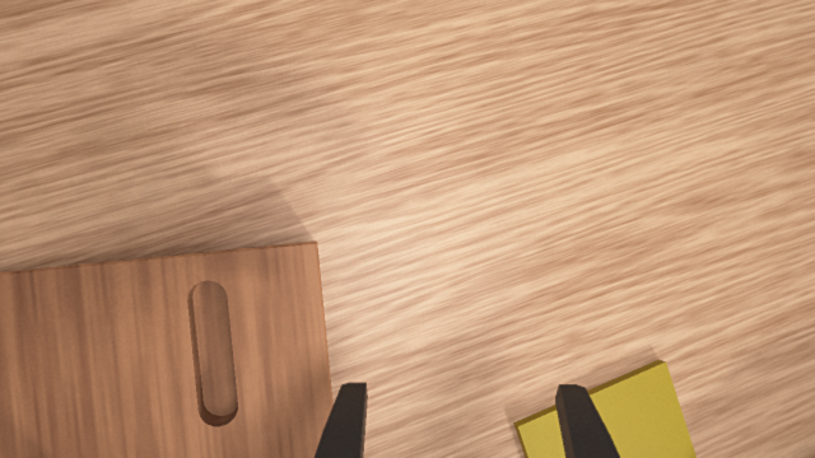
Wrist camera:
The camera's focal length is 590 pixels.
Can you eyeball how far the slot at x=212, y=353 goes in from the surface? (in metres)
0.009 metres
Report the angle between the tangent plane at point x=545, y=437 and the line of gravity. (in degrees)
90 degrees
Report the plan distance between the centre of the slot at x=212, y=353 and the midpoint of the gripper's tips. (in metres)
0.055 metres
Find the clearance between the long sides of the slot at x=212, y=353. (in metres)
0.009 metres
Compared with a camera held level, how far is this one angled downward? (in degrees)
79 degrees
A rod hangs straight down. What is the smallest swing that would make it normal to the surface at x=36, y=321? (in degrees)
0 degrees
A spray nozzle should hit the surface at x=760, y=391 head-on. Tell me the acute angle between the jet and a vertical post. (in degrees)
0 degrees
